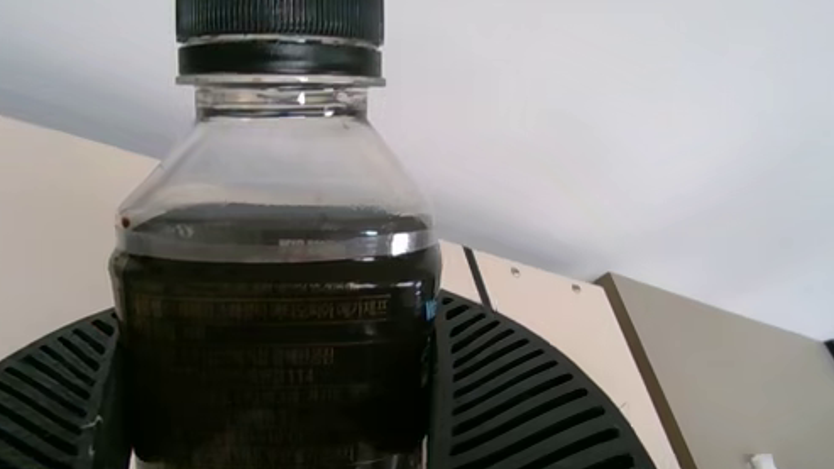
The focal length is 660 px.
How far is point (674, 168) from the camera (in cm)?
83.5
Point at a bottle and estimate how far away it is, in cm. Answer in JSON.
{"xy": [274, 263], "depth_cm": 9.7}
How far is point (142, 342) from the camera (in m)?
0.11
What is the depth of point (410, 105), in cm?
70.4
